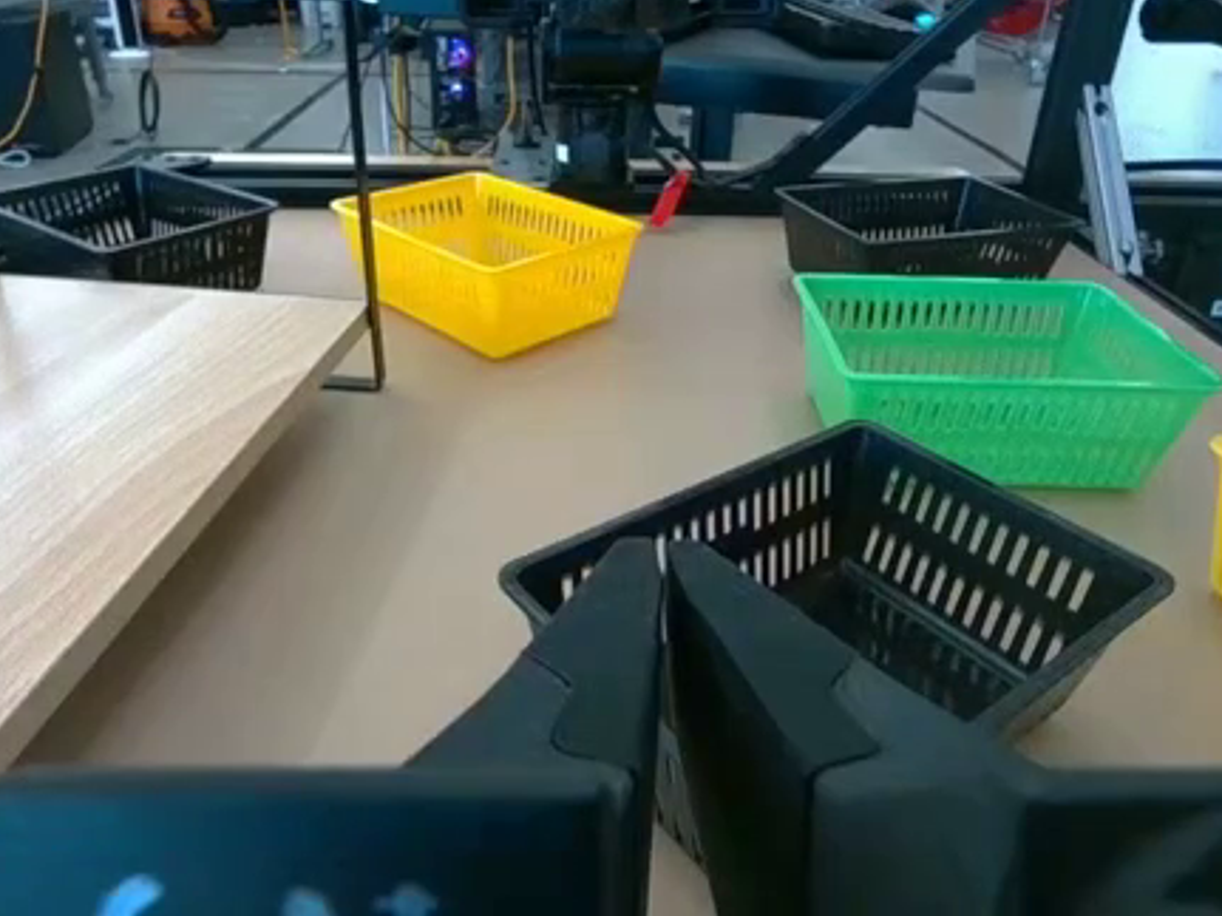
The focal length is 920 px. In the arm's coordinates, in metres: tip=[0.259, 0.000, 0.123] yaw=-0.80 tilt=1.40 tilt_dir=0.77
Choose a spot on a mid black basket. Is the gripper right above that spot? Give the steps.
Mid black basket: pixel (871, 565)
Where the gripper would land: below the picture
Error right in the picture ~ 0.104 m
Error up in the picture ~ 0.193 m
Picture right, in the arm's axes = (cos(yaw), sin(yaw)) = (cos(-0.80), sin(-0.80)) = (0.697, -0.717)
Picture up, in the arm's axes = (-sin(yaw), cos(yaw)) = (0.717, 0.697)
Move = error right * picture right + error up * picture up = 0.104 * (0.697, -0.717) + 0.193 * (0.717, 0.697) = (0.211, 0.060) m
Target = tip + move = (0.259, 0.000) + (0.211, 0.060) = (0.470, 0.060) m
Distance to move = sqrt(0.211**2 + 0.060**2) = 0.219 m
Lined up (within 0.02 m)? 0.219 >= 0.02, so no
